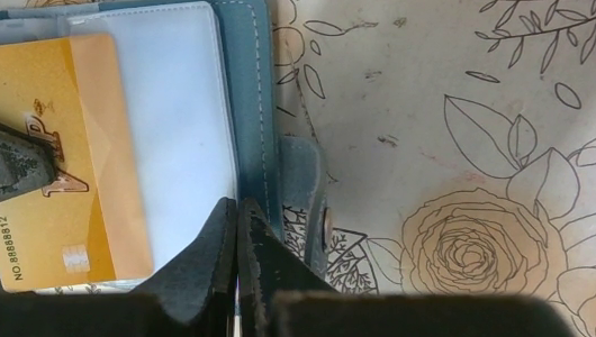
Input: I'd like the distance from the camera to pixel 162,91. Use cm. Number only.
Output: 14.1
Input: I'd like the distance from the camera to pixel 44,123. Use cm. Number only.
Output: 14.6
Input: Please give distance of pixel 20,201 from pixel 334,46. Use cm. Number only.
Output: 11.3
